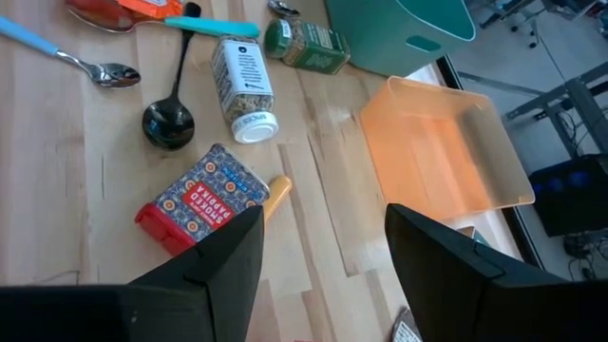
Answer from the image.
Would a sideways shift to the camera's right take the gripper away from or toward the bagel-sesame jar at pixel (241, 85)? away from
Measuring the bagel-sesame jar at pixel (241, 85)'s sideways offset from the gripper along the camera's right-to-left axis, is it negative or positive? positive
